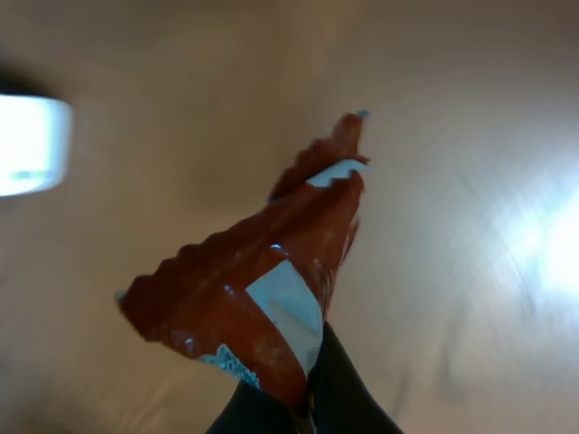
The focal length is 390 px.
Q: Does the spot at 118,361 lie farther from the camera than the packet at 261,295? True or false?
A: true
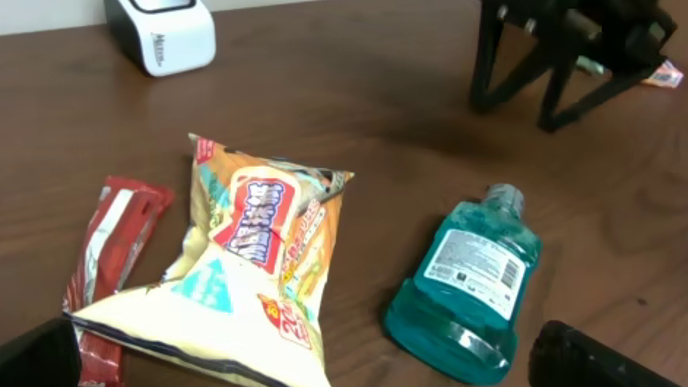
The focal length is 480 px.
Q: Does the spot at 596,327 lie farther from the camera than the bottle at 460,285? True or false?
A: true
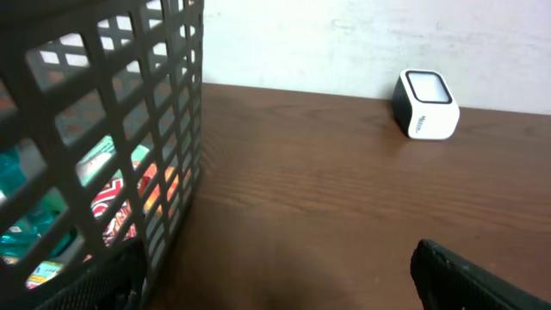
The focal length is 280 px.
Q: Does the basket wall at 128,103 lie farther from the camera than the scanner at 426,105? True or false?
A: false
